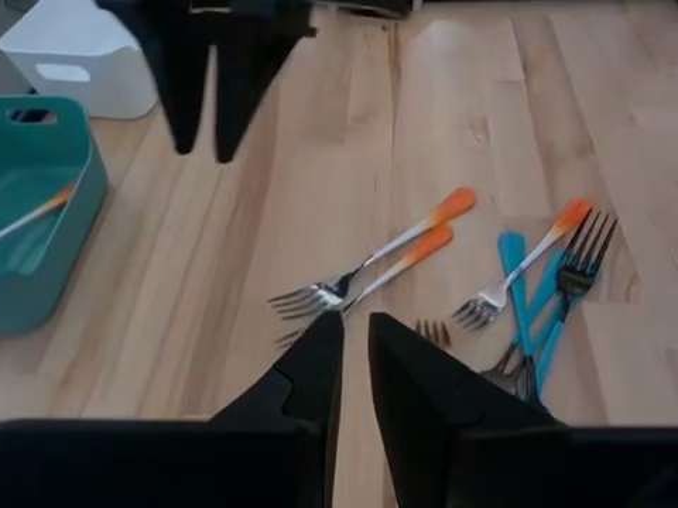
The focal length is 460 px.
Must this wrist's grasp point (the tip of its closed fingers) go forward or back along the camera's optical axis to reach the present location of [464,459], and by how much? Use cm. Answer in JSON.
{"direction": "back", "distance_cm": 5.4}

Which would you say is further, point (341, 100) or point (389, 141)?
point (341, 100)

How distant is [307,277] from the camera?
1.179ft

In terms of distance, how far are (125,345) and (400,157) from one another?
286mm

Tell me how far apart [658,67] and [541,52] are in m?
0.118

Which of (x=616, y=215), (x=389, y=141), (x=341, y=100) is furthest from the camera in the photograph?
(x=341, y=100)

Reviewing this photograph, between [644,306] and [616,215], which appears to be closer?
[644,306]

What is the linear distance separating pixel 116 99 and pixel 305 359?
479 mm

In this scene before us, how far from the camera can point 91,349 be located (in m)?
0.329

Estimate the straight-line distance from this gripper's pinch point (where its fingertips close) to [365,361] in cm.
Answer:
21.7

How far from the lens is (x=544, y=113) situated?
461 millimetres

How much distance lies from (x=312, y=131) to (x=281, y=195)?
0.088 meters

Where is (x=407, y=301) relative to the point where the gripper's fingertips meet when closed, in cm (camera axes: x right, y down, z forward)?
(4.5, 1.5, 23.5)

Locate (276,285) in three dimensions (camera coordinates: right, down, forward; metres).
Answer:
(-0.049, 0.025, 0.356)

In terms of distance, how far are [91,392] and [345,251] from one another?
0.700 feet

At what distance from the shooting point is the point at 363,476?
0.276 meters

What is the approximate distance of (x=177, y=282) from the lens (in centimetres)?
36.1

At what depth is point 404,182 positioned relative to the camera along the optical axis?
41.4cm

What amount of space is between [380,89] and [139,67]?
249 millimetres

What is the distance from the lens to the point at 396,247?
37.3 cm

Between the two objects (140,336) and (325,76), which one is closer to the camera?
(140,336)

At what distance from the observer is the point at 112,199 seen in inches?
16.41

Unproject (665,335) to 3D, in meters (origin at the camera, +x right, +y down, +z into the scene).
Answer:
(0.225, 0.056, 0.322)

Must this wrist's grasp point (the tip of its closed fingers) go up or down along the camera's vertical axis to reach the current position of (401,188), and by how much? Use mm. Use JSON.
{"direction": "up", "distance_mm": 78}

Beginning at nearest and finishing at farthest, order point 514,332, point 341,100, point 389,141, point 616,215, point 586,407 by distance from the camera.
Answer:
point 586,407
point 514,332
point 616,215
point 389,141
point 341,100

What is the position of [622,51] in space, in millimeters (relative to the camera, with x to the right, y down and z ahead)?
(311, -223, 515)

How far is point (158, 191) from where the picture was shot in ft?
1.379
